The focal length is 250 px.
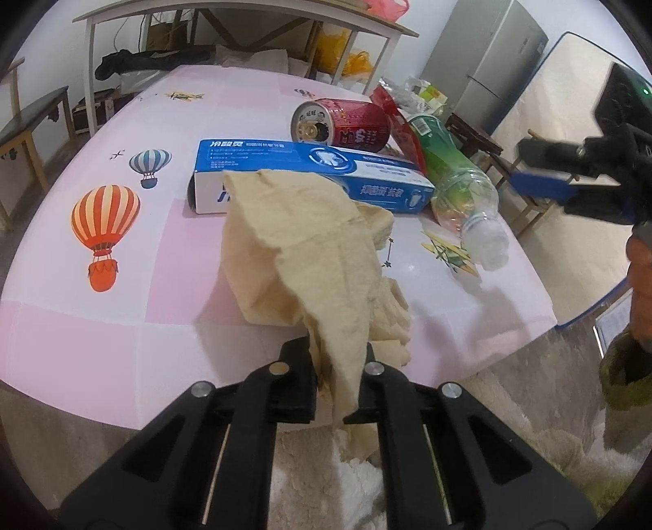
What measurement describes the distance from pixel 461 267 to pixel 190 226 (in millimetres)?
225

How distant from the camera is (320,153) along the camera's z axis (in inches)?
7.27

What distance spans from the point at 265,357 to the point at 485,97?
213.0cm

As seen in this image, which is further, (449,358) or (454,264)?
(454,264)

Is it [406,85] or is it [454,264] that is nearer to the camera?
[454,264]

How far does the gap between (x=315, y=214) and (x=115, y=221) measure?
0.15 meters

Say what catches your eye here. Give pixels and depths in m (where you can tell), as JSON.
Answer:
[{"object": "wooden table", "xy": [272, 6]}, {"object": "pink table", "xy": [122, 334], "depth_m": 0.092}, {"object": "blue toothpaste box", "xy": [289, 157], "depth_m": 0.167}, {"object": "crumpled beige paper tissue", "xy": [309, 244], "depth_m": 0.080}, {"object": "red wrapper", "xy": [401, 118], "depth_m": 0.203}, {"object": "white fluffy rug", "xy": [326, 480]}]

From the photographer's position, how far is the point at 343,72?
4.306 ft

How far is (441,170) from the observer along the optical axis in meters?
0.22

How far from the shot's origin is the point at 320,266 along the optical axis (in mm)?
80

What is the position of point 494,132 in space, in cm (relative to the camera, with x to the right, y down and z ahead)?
(130.8, -99.6, 144.9)

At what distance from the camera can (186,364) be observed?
0.324 feet

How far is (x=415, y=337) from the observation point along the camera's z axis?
0.488 ft

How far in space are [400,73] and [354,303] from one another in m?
2.40

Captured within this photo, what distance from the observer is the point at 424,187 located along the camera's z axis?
20.8 centimetres

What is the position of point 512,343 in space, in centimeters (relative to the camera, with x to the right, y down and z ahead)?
(17.2, 7.8, 17.6)

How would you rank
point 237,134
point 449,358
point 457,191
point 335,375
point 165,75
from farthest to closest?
point 165,75 > point 237,134 > point 457,191 > point 449,358 > point 335,375

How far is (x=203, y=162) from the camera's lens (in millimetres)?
139
